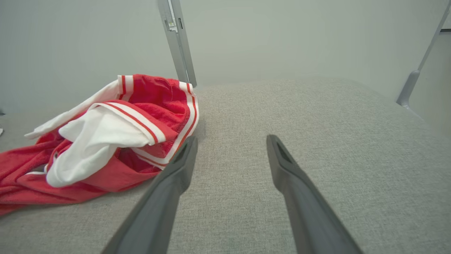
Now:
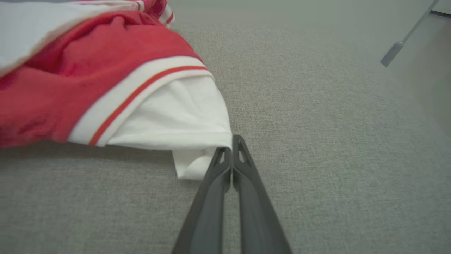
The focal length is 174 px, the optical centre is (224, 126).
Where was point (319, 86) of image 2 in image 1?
[343, 141]
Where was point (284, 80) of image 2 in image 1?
[312, 140]
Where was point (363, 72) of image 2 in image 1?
[381, 120]
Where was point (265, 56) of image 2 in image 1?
[291, 121]
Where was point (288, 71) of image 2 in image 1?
[312, 131]
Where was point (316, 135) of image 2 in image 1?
[350, 187]
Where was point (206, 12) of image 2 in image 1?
[235, 90]
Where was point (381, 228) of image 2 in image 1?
out of view
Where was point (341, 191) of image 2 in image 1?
[384, 236]
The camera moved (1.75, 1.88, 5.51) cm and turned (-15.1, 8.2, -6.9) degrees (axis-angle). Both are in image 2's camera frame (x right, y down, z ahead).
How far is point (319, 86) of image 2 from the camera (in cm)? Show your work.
In image 1: (343, 141)
Lens distortion: small
Without the rotation = (343, 141) rotated by (15.1, -8.2, 6.9) degrees = (310, 107)
Parallax in y = 107 - 86 = 21 px
Pixels from centre = 107 - 126 = -19 px
Depth = (focal length * move down - pixels from centre * move ahead) / parallax = (174 * 1.88 - (-19) * 5.51) / 21 = (327.12 - (-104.69)) / 21 = 431.81 / 21 = 20.6 cm
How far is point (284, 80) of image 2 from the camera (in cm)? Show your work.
In image 1: (312, 140)
Lens distortion: small
Without the rotation = (312, 140) rotated by (15.1, -8.2, 6.9) degrees = (284, 103)
Parallax in y = 103 - 80 = 23 px
Pixels from centre = 103 - 126 = -23 px
Depth = (focal length * move down - pixels from centre * move ahead) / parallax = (174 * 1.88 - (-23) * 5.51) / 23 = (327.12 - (-126.73)) / 23 = 453.85 / 23 = 19.7 cm
